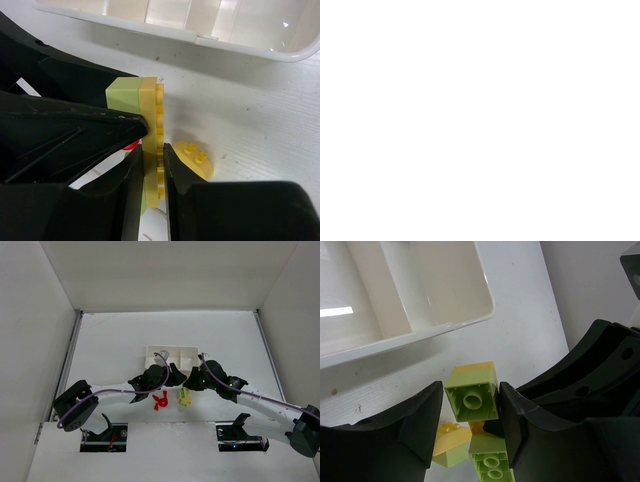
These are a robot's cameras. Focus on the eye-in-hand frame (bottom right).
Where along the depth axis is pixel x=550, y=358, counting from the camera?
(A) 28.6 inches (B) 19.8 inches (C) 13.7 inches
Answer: B
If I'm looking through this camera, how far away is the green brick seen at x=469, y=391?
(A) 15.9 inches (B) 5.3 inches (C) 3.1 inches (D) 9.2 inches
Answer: B
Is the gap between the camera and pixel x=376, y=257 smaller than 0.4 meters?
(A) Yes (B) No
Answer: A
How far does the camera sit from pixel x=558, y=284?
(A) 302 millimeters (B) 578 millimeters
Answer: B
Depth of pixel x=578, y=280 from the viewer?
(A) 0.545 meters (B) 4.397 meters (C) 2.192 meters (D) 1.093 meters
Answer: A
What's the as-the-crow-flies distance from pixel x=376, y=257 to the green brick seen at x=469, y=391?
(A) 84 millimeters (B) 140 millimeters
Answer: B
